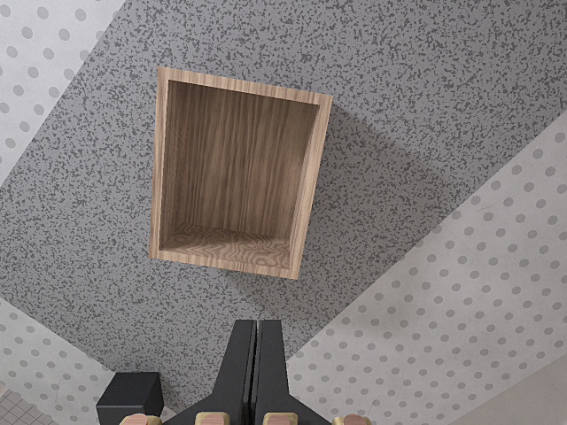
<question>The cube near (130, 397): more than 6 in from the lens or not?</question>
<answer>yes</answer>
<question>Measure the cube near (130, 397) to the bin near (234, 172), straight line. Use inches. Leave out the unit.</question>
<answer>8.8</answer>
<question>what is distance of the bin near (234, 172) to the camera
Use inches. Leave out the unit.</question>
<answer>11.2</answer>
